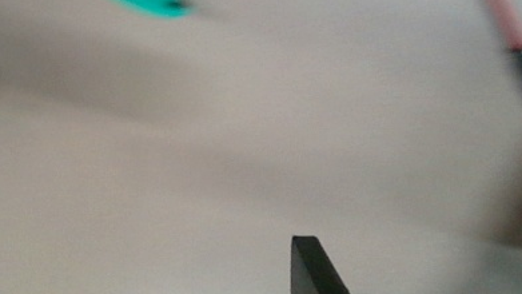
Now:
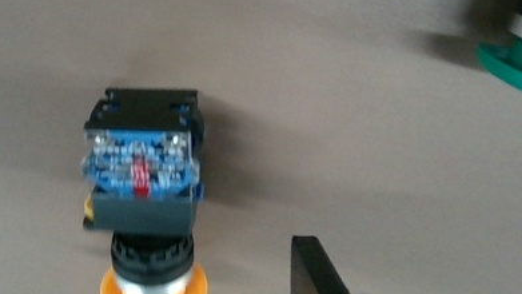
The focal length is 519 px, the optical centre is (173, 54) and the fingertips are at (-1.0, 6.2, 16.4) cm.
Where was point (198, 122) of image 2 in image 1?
out of view
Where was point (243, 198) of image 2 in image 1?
out of view
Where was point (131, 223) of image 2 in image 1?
out of view
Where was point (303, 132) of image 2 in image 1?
[13, 40]
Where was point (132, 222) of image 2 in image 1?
out of view
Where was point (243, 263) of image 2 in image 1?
out of view
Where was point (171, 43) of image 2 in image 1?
out of view
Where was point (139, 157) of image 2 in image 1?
out of view
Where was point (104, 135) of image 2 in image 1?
out of view
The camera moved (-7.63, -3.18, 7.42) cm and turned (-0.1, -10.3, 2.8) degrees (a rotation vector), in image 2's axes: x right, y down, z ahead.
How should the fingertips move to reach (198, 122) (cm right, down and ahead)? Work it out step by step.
Match in image 1: out of view, so can't triangulate
Estimated depth ~ 16.9 cm
Right of the camera = (x - centre x) * depth / focal length = (198 - 173) * 16.9 / 519 = 0.8 cm
Down from the camera = (y - centre y) * depth / focal length = (122 - 54) * 16.9 / 519 = 2.2 cm
From the fingertips = (right, down, depth) - fingertips = (0.8, 2.2, 16.9) - (-1.0, 6.2, 16.4) = (1.8, -4.0, 0.5) cm
Between the fingers? no
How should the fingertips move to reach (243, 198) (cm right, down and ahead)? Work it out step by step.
Match in image 1: out of view, so can't triangulate
Estimated depth ~ 19.1 cm
Right of the camera = (x - centre x) * depth / focal length = (243 - 173) * 19.1 / 519 = 2.6 cm
Down from the camera = (y - centre y) * depth / focal length = (198 - 54) * 19.1 / 519 = 5.3 cm
From the fingertips = (right, down, depth) - fingertips = (2.6, 5.3, 19.1) - (-1.0, 6.2, 16.4) = (3.6, -0.9, 2.7) cm
Between the fingers? no
